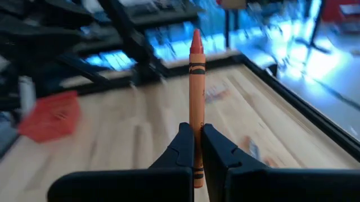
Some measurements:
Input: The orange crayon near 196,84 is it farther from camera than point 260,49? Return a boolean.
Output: false
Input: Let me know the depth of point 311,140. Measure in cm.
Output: The depth is 36.6 cm.
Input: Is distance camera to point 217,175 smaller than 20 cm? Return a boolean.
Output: true
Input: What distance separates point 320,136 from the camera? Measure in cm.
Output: Looks like 37.2 cm.
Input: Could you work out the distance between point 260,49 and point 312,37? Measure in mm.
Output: I get 835 mm.
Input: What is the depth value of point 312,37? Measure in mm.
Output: Maybe 2886 mm.
